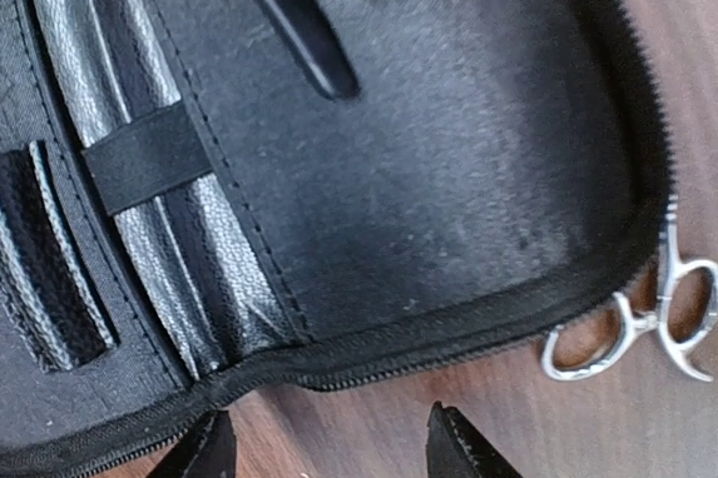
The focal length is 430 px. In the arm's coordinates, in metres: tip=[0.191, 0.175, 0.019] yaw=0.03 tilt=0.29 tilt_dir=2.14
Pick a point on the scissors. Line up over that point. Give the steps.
Scissors: at (635, 324)
Going straight down, the gripper lands at: (336, 404)
Gap right in the image: about 0.077 m
Gap up in the image: about 0.023 m
Image right, in the arm's axes = (cos(yaw), sin(yaw)) = (cos(0.03), sin(0.03)) = (1.000, 0.030)
Image up, in the arm's axes = (-sin(yaw), cos(yaw)) = (-0.030, 1.000)
Move = gap right * image right + gap up * image up = 0.077 * (1.000, 0.030) + 0.023 * (-0.030, 1.000) = (0.076, 0.025) m
New position = tip + move = (0.191, 0.175) + (0.076, 0.025) = (0.267, 0.200) m
Distance to move = sqrt(0.076^2 + 0.025^2) = 0.080 m
Lined up before moving (within 0.02 m)? 0.080 >= 0.02, so no
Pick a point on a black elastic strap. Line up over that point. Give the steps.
Black elastic strap: at (154, 155)
Going straight down, the gripper lands at: (336, 404)
Gap right in the image: about -0.037 m
Gap up in the image: about 0.065 m
Image right, in the arm's axes = (cos(yaw), sin(yaw)) = (cos(0.03), sin(0.03)) = (1.000, 0.030)
Image up, in the arm's axes = (-sin(yaw), cos(yaw)) = (-0.030, 1.000)
Move = gap right * image right + gap up * image up = -0.037 * (1.000, 0.030) + 0.065 * (-0.030, 1.000) = (-0.039, 0.064) m
New position = tip + move = (0.191, 0.175) + (-0.039, 0.064) = (0.152, 0.239) m
Distance to move = sqrt((-0.039)^2 + 0.064^2) = 0.075 m
Lined up before moving (within 0.02 m)? 0.075 >= 0.02, so no
